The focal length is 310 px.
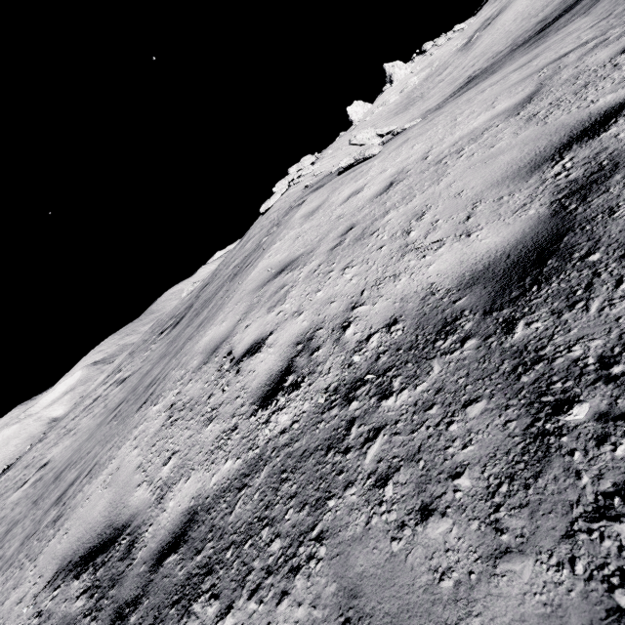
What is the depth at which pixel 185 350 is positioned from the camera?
666cm

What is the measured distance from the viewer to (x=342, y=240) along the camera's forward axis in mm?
4516

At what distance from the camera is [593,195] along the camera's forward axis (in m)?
2.01

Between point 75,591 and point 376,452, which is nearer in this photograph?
point 376,452

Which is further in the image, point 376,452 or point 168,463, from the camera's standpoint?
point 168,463

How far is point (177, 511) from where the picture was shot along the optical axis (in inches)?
101

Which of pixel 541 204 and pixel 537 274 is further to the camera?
pixel 541 204

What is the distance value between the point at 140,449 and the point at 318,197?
6.54 metres

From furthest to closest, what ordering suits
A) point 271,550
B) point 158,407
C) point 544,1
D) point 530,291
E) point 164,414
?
point 544,1
point 158,407
point 164,414
point 530,291
point 271,550

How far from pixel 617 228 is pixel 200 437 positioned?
3.57 metres

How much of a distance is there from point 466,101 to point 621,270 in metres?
7.94

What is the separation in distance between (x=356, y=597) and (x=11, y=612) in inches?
170

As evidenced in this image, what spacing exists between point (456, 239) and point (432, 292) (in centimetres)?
64

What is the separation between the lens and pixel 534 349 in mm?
1396

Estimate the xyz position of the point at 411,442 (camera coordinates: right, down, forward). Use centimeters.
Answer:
(47, 61, 147)

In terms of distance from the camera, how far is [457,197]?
10.6ft

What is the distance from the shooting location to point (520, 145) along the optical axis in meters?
3.21

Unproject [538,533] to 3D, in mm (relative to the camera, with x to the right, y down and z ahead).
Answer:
(644, 630, 891)

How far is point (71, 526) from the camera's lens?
3.65 meters

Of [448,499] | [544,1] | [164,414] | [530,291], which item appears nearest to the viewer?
[448,499]

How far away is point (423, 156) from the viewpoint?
218 inches

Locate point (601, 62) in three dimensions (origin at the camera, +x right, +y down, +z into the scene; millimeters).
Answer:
(3512, -3048, 3803)

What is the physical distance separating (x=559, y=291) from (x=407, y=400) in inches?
36.9
